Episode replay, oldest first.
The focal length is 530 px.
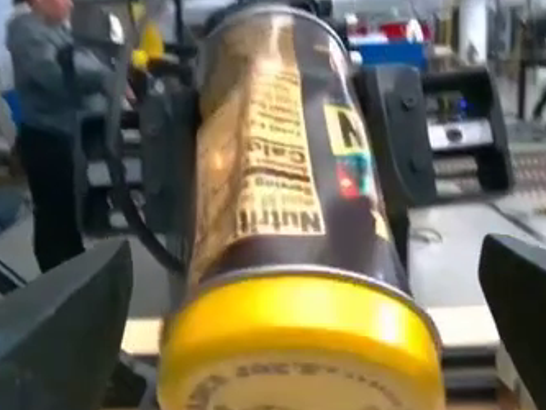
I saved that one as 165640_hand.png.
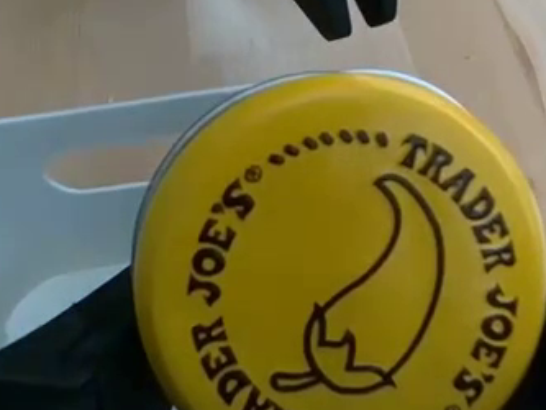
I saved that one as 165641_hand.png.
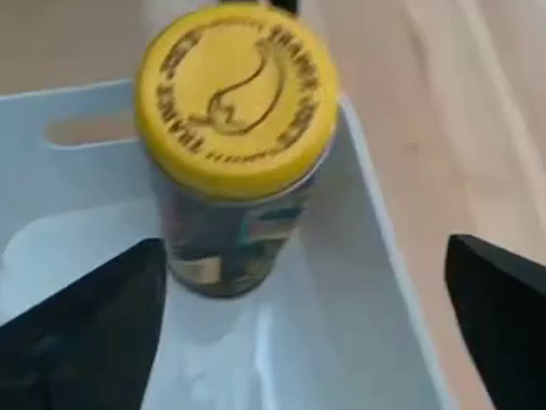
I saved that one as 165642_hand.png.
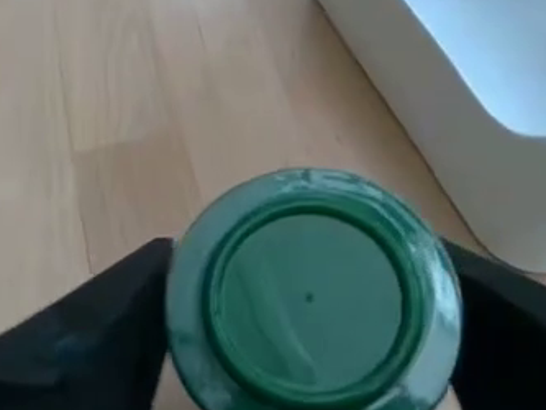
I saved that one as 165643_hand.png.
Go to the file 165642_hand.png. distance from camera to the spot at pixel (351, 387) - 8 inches
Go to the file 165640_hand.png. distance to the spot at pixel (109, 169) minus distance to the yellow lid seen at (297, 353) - 6 inches
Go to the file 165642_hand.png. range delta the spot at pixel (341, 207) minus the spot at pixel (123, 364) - 4 inches
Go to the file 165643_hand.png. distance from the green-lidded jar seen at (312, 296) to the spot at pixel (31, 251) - 6 inches
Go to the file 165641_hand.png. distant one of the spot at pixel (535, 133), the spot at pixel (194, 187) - the spot at pixel (535, 133)
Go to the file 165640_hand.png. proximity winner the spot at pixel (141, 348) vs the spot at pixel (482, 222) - the spot at pixel (141, 348)
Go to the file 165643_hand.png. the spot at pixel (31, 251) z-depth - 8 inches
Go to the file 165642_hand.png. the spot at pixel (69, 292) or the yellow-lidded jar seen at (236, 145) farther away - the yellow-lidded jar seen at (236, 145)
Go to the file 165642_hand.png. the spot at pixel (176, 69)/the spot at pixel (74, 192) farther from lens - the spot at pixel (74, 192)
